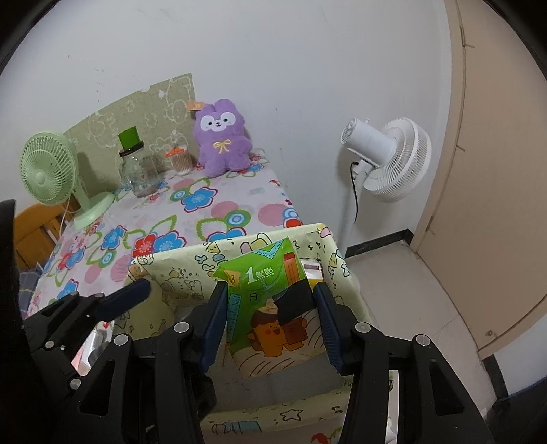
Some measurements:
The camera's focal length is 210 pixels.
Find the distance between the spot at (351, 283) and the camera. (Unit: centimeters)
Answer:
It's 14.1 centimeters away.
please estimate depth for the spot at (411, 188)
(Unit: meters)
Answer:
It's roughly 0.472 meters from the lens.
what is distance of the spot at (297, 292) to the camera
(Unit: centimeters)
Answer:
11.0 centimeters from the camera.
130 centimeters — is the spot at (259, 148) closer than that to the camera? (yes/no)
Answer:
yes
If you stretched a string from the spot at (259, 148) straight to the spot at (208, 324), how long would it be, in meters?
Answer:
Somewhere around 0.621 meters.
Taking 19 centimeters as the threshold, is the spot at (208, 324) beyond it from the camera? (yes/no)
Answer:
no
